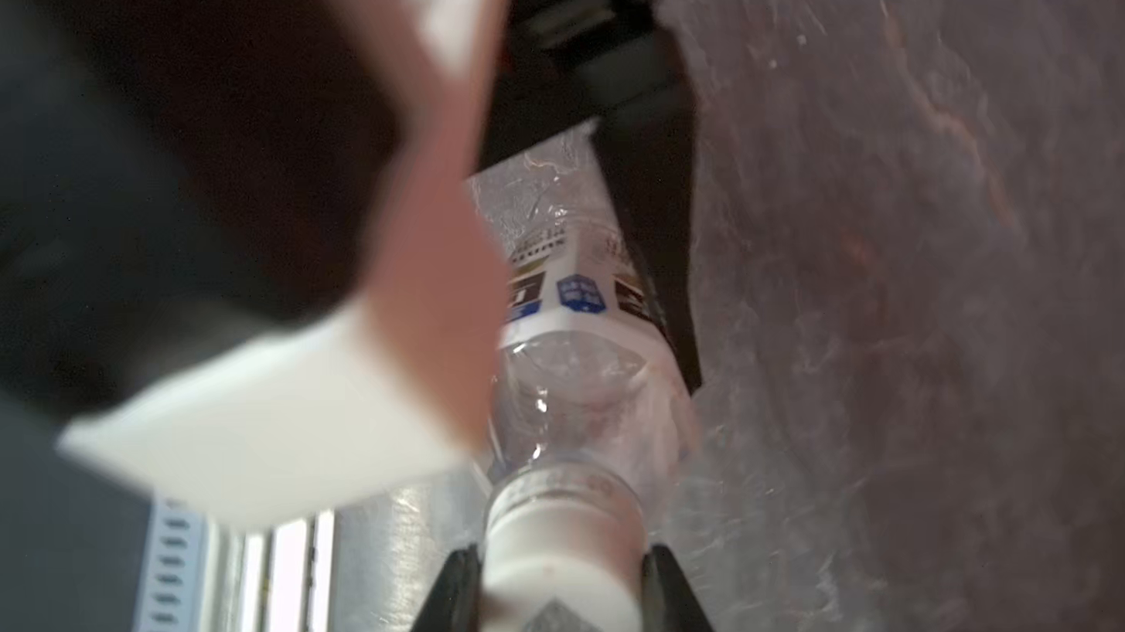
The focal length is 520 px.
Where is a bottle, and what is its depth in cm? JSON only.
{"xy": [591, 406], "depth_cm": 11.3}
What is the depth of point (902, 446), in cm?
33.0
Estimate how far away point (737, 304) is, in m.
0.357
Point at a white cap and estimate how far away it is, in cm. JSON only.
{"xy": [564, 528], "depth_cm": 8.6}
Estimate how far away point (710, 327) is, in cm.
35.6
